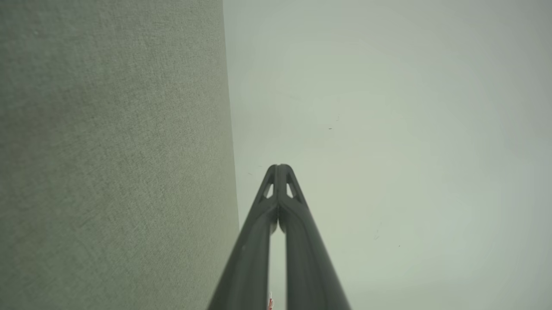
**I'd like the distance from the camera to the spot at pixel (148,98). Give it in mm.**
About 139 mm from the camera.

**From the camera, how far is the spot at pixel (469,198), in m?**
The depth is 0.600 m.

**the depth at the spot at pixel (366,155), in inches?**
Roughly 23.7 in.

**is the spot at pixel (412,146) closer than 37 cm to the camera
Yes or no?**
No.

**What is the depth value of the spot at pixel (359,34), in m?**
0.474 m.

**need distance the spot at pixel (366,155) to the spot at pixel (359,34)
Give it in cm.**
Close to 31.8 cm.

